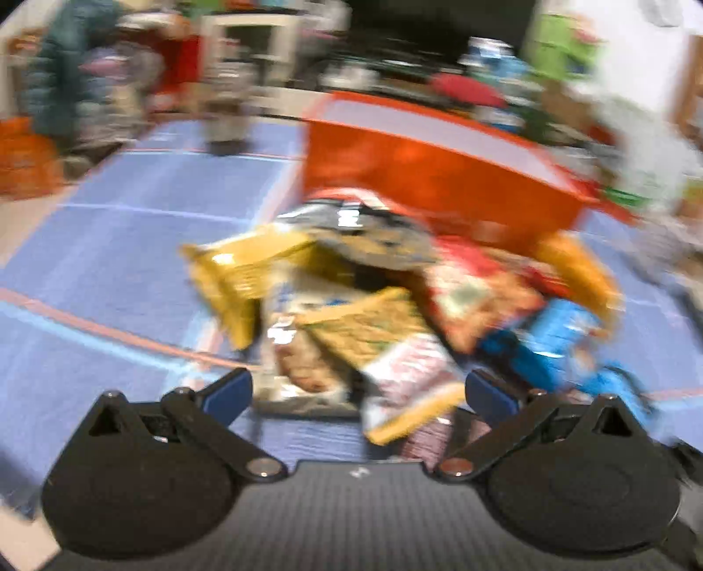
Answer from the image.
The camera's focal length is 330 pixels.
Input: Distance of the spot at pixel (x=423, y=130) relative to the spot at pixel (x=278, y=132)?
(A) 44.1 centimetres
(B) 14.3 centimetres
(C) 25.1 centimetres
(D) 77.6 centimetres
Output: (C)
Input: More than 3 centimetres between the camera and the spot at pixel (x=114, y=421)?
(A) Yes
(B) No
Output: (A)
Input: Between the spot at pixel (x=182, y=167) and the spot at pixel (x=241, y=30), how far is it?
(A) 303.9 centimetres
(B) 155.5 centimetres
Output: (B)
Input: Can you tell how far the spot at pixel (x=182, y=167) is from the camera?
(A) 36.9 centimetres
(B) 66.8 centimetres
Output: (A)
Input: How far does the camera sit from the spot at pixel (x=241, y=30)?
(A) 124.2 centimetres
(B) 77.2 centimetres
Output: (A)
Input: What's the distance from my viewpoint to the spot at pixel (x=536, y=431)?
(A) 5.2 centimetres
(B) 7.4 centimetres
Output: (B)
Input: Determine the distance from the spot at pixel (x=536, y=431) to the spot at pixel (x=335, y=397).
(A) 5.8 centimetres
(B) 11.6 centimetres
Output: (B)
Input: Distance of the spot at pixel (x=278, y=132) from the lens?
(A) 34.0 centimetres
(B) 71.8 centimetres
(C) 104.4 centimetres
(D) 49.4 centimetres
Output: (D)
